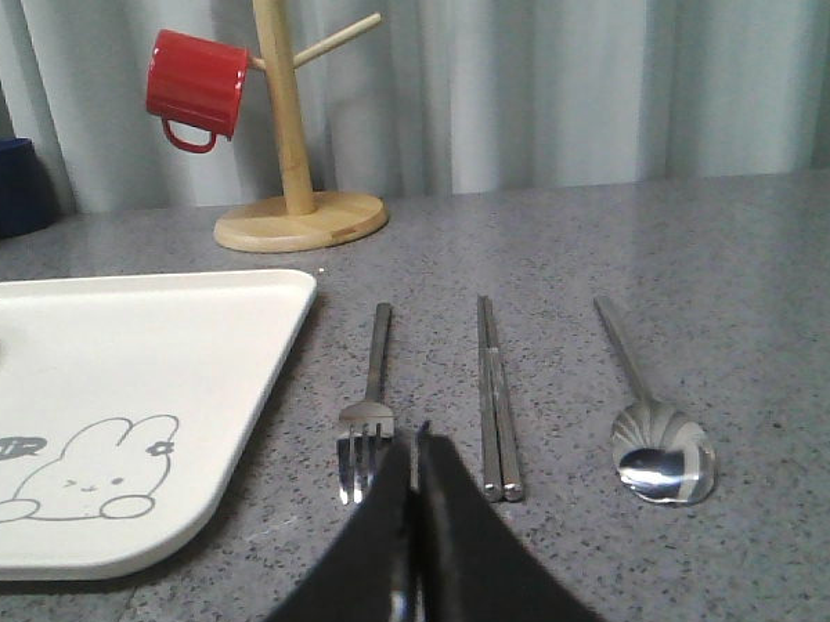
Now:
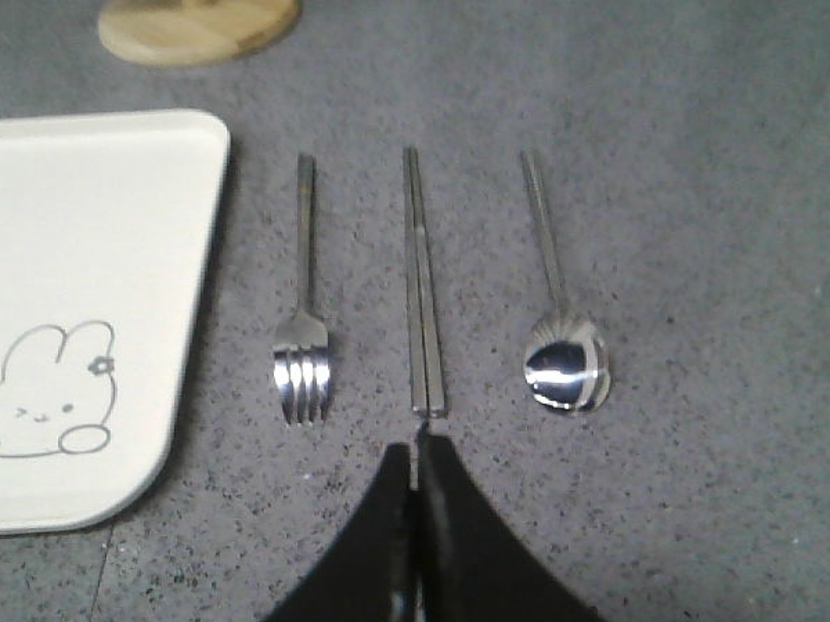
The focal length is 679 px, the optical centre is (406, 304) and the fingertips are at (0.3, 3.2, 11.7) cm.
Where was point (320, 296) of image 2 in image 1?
[389, 400]
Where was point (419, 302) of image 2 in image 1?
[493, 400]
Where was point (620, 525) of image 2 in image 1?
[751, 615]
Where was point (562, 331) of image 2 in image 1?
[650, 421]
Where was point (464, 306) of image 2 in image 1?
[541, 410]
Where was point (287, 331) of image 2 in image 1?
[351, 412]
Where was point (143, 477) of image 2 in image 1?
[177, 532]
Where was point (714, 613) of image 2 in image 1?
out of view
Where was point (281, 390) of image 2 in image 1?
[340, 469]
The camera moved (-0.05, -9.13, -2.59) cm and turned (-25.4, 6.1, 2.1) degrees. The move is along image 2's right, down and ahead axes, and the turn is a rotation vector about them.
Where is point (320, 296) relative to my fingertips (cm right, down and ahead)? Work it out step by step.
In image 1: (389, 400)
Lens distortion: small
With the camera's turn undone = (389, 400) rotated by (25.4, -6.1, -2.1) degrees = (311, 93)
Disparity in y = 93 - 296 = -203 px
Pixels from centre = 93 - 304 = -211 px
Depth = (focal length * move down - pixels from centre * move ahead) / disparity = (679 * (-9.13) - (-211) * (-2.59)) / (-203) = (-6199.27 - 546.49) / (-203) = -6745.76 / (-203) = 33.2 cm
Right of the camera = (x - centre x) * depth / focal length = (320 - 406) * 33.2 / 679 = -4.2 cm
Down from the camera = (y - centre y) * depth / focal length = (296 - 304) * 33.2 / 679 = -0.4 cm
Offset = (right, down, depth) - fingertips = (-4.2, -0.4, 33.2) - (0.3, 3.2, 11.7) = (-4.5, -3.6, 21.5) cm
If I closed now, would that point be between the fingertips? no
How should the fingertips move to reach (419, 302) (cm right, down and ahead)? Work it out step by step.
In image 1: (493, 400)
Lens distortion: small
With the camera's turn undone = (493, 400) rotated by (25.4, -6.1, -2.1) degrees = (419, 90)
Disparity in y = 90 - 302 = -212 px
Pixels from centre = 90 - 304 = -214 px
Depth = (focal length * move down - pixels from centre * move ahead) / disparity = (679 * (-9.13) - (-214) * (-2.59)) / (-212) = (-6199.27 - 554.26) / (-212) = -6753.53 / (-212) = 31.9 cm
Right of the camera = (x - centre x) * depth / focal length = (419 - 406) * 31.9 / 679 = 0.6 cm
Down from the camera = (y - centre y) * depth / focal length = (302 - 304) * 31.9 / 679 = -0.1 cm
Offset = (right, down, depth) - fingertips = (0.6, -0.1, 31.9) - (0.3, 3.2, 11.7) = (0.3, -3.3, 20.2) cm
If I closed now, would that point be between the fingertips? no
